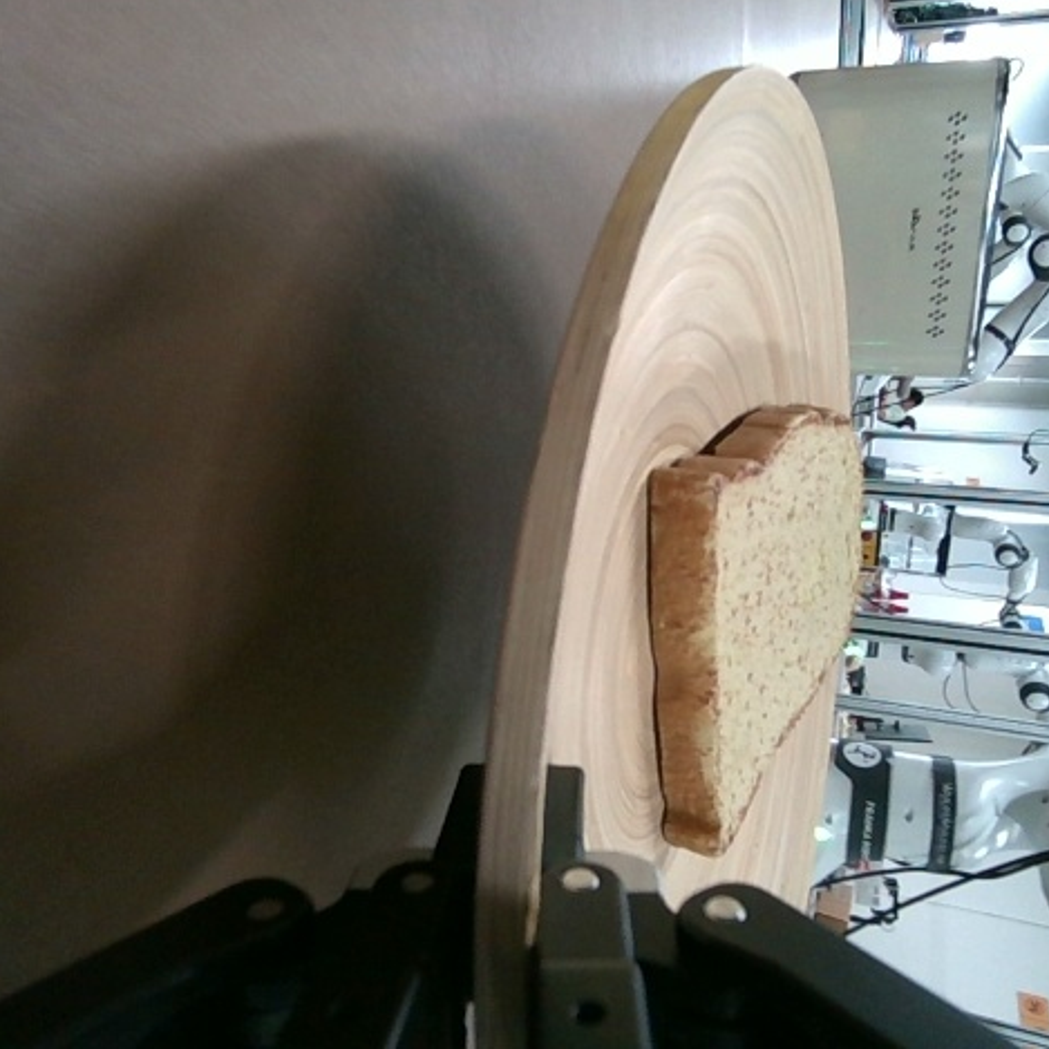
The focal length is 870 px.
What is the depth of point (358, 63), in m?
0.183
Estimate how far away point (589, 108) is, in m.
0.317
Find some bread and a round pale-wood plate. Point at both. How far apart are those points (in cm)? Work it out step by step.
Bread: pixel (757, 513), depth: about 23.7 cm
Round pale-wood plate: pixel (707, 320), depth: about 22.8 cm
Difference in the image plane: about 5.3 cm
Depth difference = 23.7 - 22.8 = 0.9 cm
Distance = sqrt(difference in the image plane^2 + depth difference^2) = sqrt(5.3^2 + 0.9^2) = 5.4 cm
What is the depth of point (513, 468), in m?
0.277
